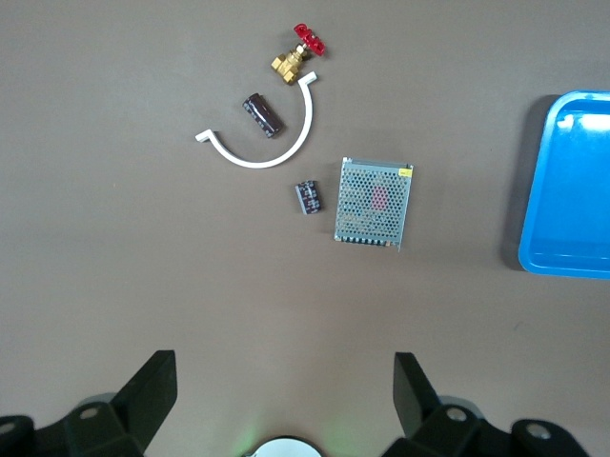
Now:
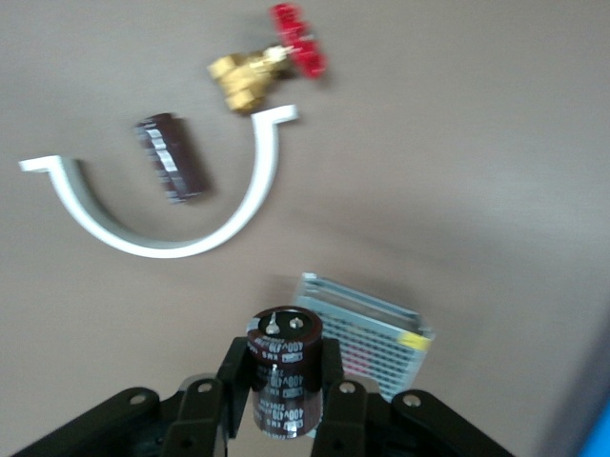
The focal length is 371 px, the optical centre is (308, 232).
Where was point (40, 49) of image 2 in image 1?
[188, 82]
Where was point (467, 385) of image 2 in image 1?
[449, 200]
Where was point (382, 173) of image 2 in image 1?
[369, 93]
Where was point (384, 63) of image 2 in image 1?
[354, 36]
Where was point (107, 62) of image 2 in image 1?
[220, 78]
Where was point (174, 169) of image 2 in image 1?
[264, 121]
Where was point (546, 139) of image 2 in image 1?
[452, 49]
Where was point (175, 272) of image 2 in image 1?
[276, 176]
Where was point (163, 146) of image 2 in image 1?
[256, 110]
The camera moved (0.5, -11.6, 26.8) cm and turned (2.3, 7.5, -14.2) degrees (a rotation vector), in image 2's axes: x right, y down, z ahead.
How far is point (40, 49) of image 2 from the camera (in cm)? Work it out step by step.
In image 1: (188, 82)
Lens distortion: small
Corrected for the turn = (188, 82) rotated by (-2.3, -7.5, 14.2) degrees = (176, 61)
Parallax in x = 176 - 40 = 136 px
Pixels from centre = 176 - 308 = -132 px
Depth = (focal length × move right - pixels from centre × move ahead) / parallax = (371 × 0.5 - (-132) × 26.8) / 136 = (185.5 - (-3537.6)) / 136 = 3723.1 / 136 = 27.4 cm
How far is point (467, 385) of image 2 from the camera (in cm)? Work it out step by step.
In image 1: (449, 200)
Lens distortion: small
Corrected for the turn = (449, 200) rotated by (-2.3, -7.5, 14.2) degrees = (398, 244)
Parallax in y = 244 - 385 = -141 px
Pixels from centre = 244 - 232 = 12 px
Depth = (focal length × move down - pixels from centre × move ahead) / parallax = (371 × (-11.6) - 12 × 26.8) / (-141) = (-4303.6 - 321.6) / (-141) = -4625.2 / (-141) = 32.8 cm
